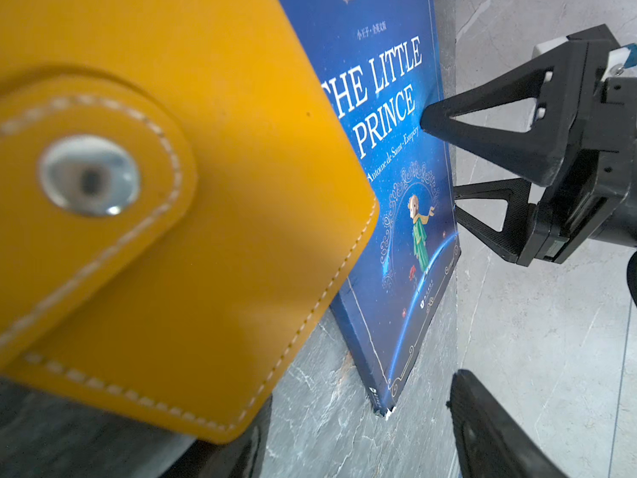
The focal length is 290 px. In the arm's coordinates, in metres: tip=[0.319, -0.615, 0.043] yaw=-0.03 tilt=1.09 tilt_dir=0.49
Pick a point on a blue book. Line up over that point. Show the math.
Blue book: at (366, 29)
Spot straight below the gripper: (289, 371)
Error right in the picture ≈ 0.025 m
Error up in the picture ≈ 0.129 m
Picture right, in the arm's axes = (cos(yaw), sin(yaw)) = (cos(-0.03), sin(-0.03)) = (1.000, -0.030)
Picture up, in the arm's axes = (-sin(yaw), cos(yaw)) = (0.030, 1.000)
Move = error right × picture right + error up × picture up = 0.025 × (1.000, -0.030) + 0.129 × (0.030, 1.000) = (0.029, 0.128) m
Goal = tip + move = (0.319, -0.615) + (0.029, 0.128) = (0.348, -0.487) m
Distance to move = √(0.029² + 0.128²) = 0.131 m
Lined up before moving (within 0.02 m)? 0.131 ≥ 0.02, so no
